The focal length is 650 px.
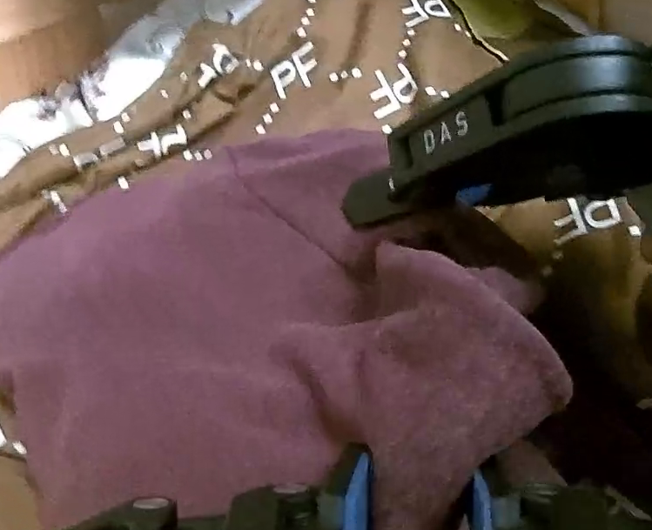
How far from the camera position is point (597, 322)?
9.83 inches

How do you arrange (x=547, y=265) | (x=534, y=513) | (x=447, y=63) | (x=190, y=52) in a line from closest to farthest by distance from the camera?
(x=534, y=513), (x=547, y=265), (x=447, y=63), (x=190, y=52)

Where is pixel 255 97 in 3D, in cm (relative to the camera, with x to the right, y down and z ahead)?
(-4.7, -10.8, 40.5)

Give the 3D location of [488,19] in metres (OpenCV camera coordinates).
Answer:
(0.113, -0.179, 0.433)

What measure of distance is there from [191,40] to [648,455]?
404mm

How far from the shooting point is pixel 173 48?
0.472 metres

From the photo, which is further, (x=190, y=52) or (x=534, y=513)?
(x=190, y=52)

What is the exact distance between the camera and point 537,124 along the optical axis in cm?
14.0

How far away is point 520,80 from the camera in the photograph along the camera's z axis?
0.469ft

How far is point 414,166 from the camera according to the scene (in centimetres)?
17.5

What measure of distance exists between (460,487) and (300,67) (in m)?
0.324

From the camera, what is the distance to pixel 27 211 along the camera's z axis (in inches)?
13.98

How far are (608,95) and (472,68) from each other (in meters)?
0.257

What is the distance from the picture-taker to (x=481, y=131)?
0.496 feet

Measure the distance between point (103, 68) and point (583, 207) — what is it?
1.278 ft

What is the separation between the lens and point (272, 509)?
95 millimetres

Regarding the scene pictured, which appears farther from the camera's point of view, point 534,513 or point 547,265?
point 547,265

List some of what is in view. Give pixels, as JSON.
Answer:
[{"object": "bunched maroon garment", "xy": [205, 312]}]
